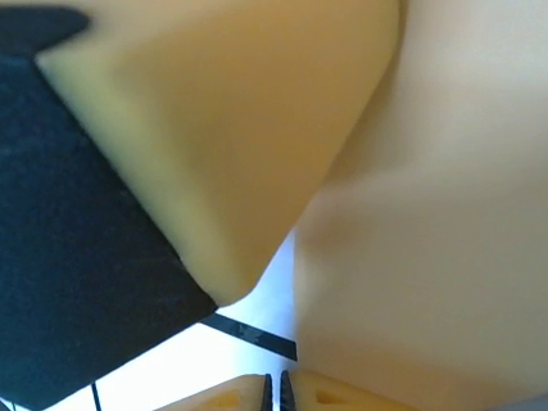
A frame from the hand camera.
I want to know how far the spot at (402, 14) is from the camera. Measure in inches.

2.4

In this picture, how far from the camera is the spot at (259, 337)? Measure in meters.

0.098

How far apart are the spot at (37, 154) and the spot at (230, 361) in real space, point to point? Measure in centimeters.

8.1

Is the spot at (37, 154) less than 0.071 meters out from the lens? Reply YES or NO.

YES

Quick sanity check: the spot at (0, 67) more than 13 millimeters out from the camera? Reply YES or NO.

YES

